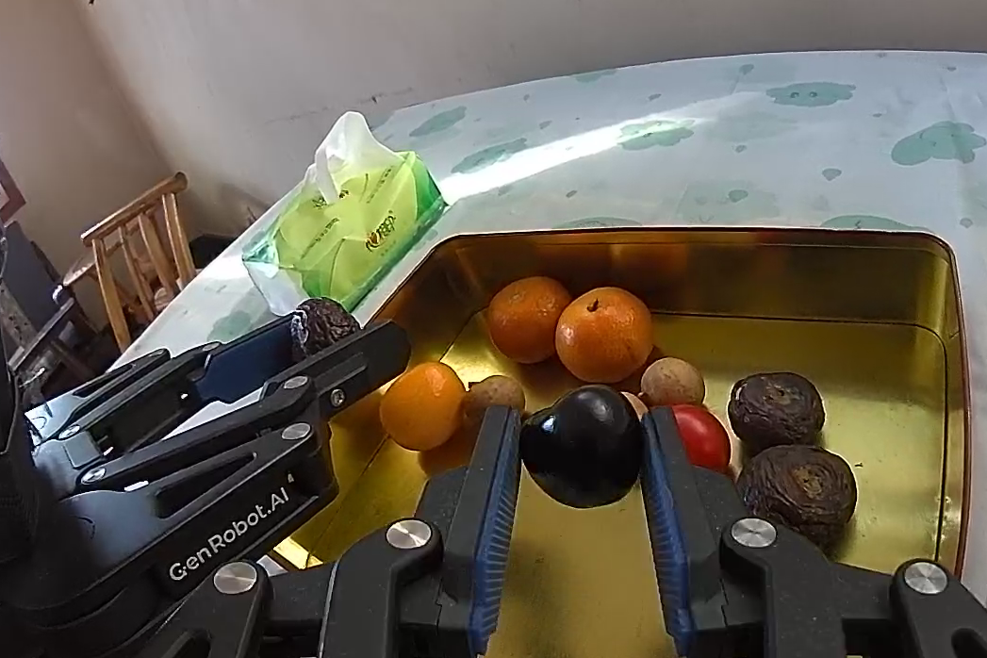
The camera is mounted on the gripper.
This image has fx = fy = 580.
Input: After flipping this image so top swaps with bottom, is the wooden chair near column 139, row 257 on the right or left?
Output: left
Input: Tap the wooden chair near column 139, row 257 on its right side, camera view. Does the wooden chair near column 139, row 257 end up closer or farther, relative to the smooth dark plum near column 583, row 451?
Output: farther
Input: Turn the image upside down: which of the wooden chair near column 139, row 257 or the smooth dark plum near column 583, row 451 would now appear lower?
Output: the wooden chair
